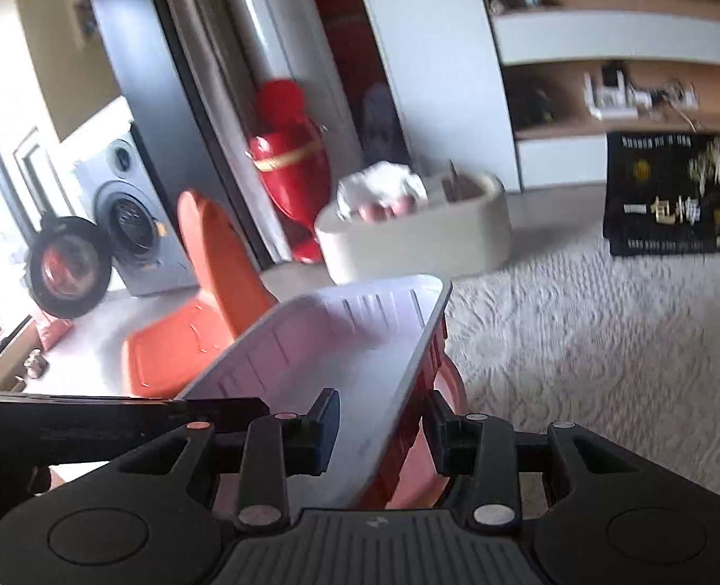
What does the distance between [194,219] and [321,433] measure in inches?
31.51

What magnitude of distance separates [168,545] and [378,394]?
13.0 centimetres

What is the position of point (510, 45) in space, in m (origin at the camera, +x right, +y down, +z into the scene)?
(0.571, -0.966, 1.247)

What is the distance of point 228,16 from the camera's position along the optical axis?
4.119 feet

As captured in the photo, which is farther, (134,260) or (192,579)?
(134,260)

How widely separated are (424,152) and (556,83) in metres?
0.715

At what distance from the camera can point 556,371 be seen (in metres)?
0.331

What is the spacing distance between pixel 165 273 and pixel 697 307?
6.445 feet

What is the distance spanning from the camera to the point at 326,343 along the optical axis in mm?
212

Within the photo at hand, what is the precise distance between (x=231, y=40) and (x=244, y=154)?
1.616 feet

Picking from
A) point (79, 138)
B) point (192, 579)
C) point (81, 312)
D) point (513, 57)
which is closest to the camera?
point (192, 579)

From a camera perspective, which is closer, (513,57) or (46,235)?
(513,57)

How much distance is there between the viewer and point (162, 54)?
114.4 cm

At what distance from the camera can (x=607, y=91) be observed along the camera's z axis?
1.443 m

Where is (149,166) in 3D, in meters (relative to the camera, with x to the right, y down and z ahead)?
(-0.891, -0.533, 1.449)

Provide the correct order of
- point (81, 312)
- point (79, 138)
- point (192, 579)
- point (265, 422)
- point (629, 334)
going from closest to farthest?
point (192, 579) → point (265, 422) → point (629, 334) → point (79, 138) → point (81, 312)

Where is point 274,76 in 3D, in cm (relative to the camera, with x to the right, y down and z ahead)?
(-34.2, -85.2, 138.0)

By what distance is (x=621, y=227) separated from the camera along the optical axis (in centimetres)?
41.2

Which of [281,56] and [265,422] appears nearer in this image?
[265,422]

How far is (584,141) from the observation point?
1.386 metres

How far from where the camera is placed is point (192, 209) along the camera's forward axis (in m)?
0.787

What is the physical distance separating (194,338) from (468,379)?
25.10 inches

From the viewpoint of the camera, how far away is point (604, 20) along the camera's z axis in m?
1.057
